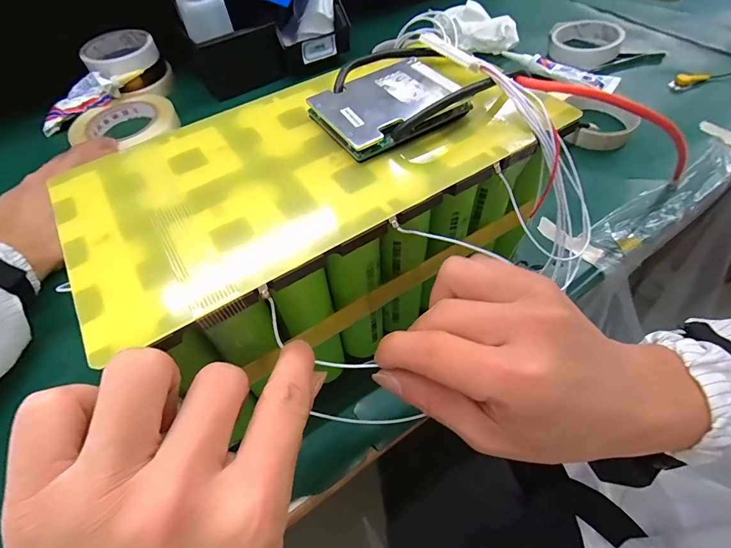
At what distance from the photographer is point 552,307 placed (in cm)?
16.1

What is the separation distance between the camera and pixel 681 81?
471 mm

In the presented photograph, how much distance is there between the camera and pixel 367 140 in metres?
0.201

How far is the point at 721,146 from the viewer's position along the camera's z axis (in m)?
0.399

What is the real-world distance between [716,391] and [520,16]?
748 mm

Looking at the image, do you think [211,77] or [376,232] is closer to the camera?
[376,232]

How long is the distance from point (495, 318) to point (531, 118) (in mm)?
122

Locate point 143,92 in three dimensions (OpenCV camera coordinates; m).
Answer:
(-0.286, -0.234, 0.495)

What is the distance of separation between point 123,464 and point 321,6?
0.579 meters

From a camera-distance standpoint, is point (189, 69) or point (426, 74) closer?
point (426, 74)

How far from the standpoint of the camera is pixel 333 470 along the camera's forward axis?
25.8 centimetres

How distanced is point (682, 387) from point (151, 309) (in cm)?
25.5

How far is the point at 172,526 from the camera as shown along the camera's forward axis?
108 millimetres

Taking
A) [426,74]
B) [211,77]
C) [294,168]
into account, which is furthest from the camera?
[211,77]

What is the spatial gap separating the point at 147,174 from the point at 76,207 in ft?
0.125

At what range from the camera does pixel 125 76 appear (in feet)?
1.580

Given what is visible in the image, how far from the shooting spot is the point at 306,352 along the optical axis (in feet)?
0.578

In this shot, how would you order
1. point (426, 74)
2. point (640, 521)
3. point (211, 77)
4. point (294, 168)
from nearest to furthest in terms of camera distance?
point (294, 168) < point (426, 74) < point (640, 521) < point (211, 77)

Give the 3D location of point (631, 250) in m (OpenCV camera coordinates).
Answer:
(0.234, -0.021, 0.336)

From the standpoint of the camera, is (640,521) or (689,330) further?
(640,521)

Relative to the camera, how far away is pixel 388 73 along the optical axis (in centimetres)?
23.7

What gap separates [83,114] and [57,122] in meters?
0.034

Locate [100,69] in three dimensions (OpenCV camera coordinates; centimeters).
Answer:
(-32.9, -25.3, 47.7)
